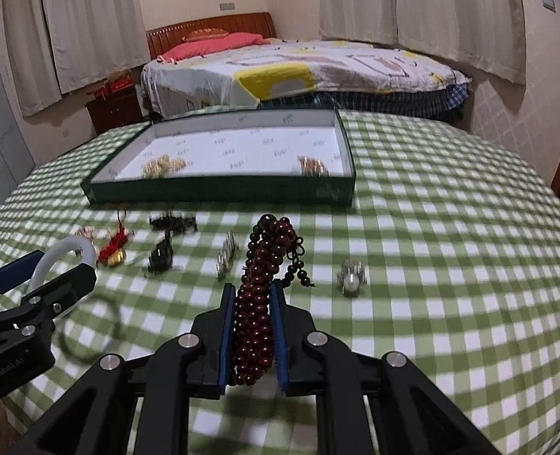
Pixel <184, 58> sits 64.0 inches from the camera.
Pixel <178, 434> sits 1.6 inches from the camera.
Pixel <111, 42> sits 58.9 inches from the camera.
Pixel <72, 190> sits 12.8 inches from the camera.
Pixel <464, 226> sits 8.4 inches from the camera.
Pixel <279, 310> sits 3.8 inches from the camera.
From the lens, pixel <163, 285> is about 7.3 inches away.
